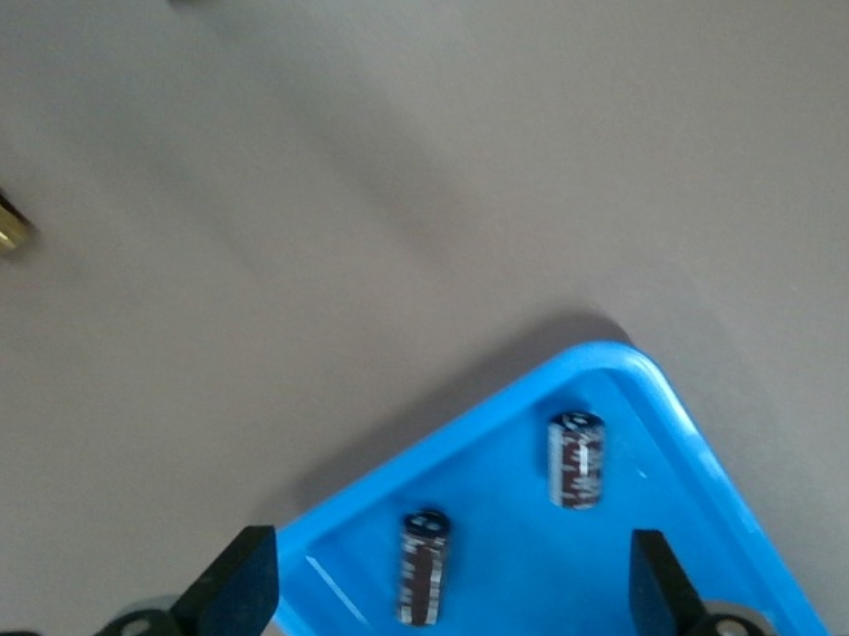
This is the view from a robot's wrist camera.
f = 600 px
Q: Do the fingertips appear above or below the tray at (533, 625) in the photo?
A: The fingertips appear above the tray at (533, 625) in the photo.
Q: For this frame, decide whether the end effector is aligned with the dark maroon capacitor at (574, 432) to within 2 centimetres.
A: No.
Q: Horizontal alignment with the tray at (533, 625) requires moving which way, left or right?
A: Right, no doubt.
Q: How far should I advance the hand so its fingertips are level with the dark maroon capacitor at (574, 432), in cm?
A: 14.9 centimetres along the approach axis.
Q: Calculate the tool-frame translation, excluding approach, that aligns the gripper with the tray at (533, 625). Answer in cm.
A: It's 3.7 centimetres to the right and 14.0 centimetres down in the gripper's frame.
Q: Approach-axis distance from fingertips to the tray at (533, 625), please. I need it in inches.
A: 7.9 inches or so.
